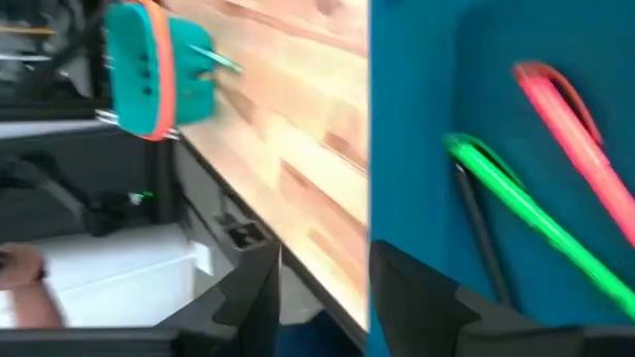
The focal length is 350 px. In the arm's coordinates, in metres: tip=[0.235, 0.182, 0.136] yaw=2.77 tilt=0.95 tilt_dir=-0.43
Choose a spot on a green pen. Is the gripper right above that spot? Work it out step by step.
Green pen: pixel (501, 182)
Spot straight below the gripper: (542, 178)
Error right in the picture ~ -0.015 m
Error up in the picture ~ -0.005 m
Picture right, in the arm's axes = (cos(yaw), sin(yaw)) = (cos(2.77), sin(2.77)) = (-0.932, 0.363)
Picture up, in the arm's axes = (-sin(yaw), cos(yaw)) = (-0.363, -0.932)
Move = error right * picture right + error up * picture up = -0.015 * (-0.932, 0.363) + (-0.005) * (-0.363, -0.932) = (0.016, -0.001) m
Target = tip + move = (0.235, 0.182) + (0.016, -0.001) = (0.251, 0.181) m
Length of the move = sqrt(0.016**2 + (-0.001)**2) = 0.016 m
Lined up (within 0.02 m)? 0.016 < 0.02, so yes
